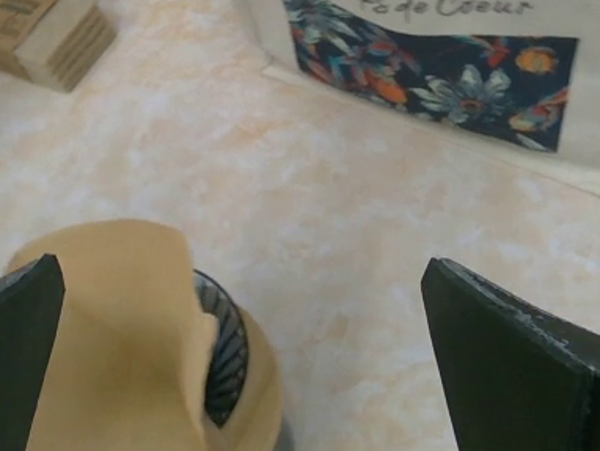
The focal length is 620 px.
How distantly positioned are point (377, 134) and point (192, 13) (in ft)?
0.888

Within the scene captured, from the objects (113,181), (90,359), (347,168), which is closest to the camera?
(90,359)

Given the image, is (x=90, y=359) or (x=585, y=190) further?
(x=585, y=190)

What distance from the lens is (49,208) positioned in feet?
1.866

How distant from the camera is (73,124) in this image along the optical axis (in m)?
0.616

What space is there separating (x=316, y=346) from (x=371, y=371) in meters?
0.044

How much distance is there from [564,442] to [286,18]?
0.464 m

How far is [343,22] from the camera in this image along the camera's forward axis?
442 millimetres

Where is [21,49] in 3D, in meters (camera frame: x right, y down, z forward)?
(-0.291, -0.183, 0.612)

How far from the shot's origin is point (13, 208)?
576 millimetres

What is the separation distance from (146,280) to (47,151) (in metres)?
0.393

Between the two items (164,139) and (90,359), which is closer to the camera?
(90,359)

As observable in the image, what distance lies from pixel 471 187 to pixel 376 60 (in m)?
0.132

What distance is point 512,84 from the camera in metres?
0.425

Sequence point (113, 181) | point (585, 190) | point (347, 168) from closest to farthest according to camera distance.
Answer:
point (585, 190), point (347, 168), point (113, 181)

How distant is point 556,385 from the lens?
9.0 centimetres

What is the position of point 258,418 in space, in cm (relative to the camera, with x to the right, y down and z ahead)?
(-2.1, 9.4, 30.6)

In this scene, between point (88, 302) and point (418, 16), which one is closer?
point (88, 302)

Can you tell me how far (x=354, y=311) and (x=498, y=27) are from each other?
0.225 m

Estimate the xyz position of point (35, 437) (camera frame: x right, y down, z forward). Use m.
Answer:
(-0.100, 0.080, 0.229)

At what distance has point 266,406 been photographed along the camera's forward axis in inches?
12.13

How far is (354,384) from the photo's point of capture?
44.9cm

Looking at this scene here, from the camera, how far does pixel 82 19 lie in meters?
0.621
